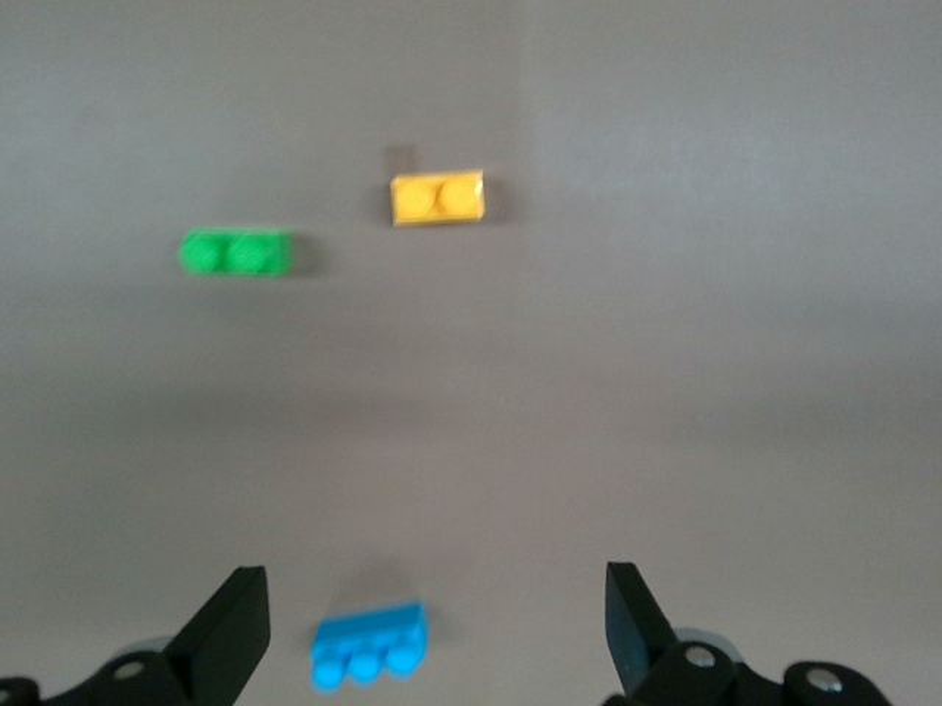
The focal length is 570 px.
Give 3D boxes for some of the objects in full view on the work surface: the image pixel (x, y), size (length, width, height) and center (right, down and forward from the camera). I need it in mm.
1. green toy brick: [202, 252], [64, 31, 54], [-167, -75, 419] mm
2. blue toy brick: [359, 646], [96, 35, 53], [-86, 253, 493] mm

